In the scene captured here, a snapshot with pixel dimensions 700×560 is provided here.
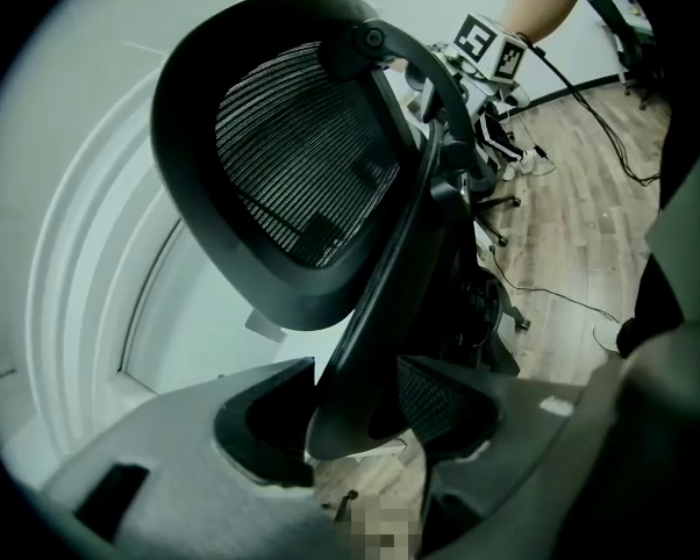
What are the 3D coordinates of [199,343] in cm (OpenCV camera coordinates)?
(-104.3, 44.8, 96.5)

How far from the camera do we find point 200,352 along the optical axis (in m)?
0.968

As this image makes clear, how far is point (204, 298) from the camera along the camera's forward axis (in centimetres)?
97.9

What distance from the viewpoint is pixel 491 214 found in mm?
1140

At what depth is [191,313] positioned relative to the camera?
3.088 ft

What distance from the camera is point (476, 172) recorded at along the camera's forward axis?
792 mm

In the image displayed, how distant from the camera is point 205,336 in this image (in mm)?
984

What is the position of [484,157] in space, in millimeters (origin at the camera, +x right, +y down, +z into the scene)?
(793, -719, 751)

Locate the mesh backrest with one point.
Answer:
(287,152)

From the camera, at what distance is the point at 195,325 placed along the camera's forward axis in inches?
37.64

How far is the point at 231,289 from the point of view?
1.065 metres
